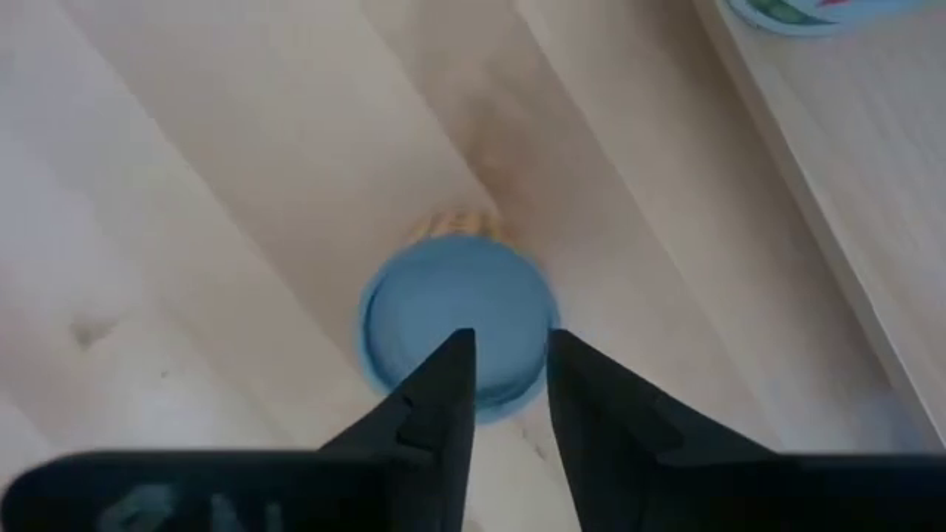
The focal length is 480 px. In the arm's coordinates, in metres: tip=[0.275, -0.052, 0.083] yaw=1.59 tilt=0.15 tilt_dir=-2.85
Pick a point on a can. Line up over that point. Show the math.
Can: pixel (458, 281)
Spot straight below the gripper: (511, 290)
Error right in the picture ≈ -0.017 m
Error up in the picture ≈ 0.003 m
Picture right, in the arm's axes = (cos(yaw), sin(yaw)) = (cos(1.59), sin(1.59)) = (-0.019, 1.000)
Picture up, in the arm's axes = (-sin(yaw), cos(yaw)) = (-1.000, -0.019)
Move = error right × picture right + error up × picture up = -0.017 × (-0.019, 1.000) + 0.003 × (-1.000, -0.019) = (-0.003, -0.017) m
Target = tip + move = (0.275, -0.052) + (-0.003, -0.017) = (0.272, -0.069) m
Distance to move = √((-0.003)² + (-0.017)²) = 0.017 m
Already lined up (within 0.02 m)? 0.017 < 0.02, so yes
